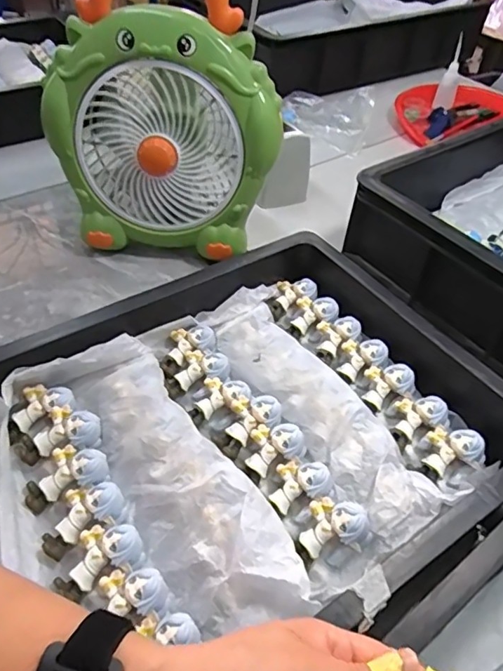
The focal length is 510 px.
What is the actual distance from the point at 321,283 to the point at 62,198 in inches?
19.21

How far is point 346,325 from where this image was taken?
1.622ft

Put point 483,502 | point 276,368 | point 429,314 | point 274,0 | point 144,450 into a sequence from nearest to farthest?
point 483,502 < point 144,450 < point 276,368 < point 429,314 < point 274,0

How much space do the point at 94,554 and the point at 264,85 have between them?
0.443 meters

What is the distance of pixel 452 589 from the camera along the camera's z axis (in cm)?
30.4

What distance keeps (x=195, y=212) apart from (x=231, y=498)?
373 millimetres

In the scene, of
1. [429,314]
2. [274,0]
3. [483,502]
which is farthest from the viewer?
[274,0]

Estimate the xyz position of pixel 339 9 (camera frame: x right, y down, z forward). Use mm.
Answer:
(221, -817, 1288)

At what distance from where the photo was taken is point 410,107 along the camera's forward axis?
92.8cm

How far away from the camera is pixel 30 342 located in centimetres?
41.4

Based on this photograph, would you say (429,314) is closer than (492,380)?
No

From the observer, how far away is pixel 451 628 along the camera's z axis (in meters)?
0.363

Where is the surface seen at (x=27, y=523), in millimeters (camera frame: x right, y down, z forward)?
(-163, 137, 363)

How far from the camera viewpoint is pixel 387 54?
1009 mm

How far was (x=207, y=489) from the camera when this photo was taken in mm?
368

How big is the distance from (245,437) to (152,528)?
9.8 cm

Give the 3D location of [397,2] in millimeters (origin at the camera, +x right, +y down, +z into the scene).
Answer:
(323, -740, 1148)

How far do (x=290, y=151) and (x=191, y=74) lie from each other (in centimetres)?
24.0

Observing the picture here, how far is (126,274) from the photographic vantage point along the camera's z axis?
24.64 inches

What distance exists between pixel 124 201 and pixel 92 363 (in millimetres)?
273

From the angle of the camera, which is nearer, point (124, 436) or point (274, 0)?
point (124, 436)

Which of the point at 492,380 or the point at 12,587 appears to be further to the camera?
the point at 492,380

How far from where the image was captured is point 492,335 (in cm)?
51.1
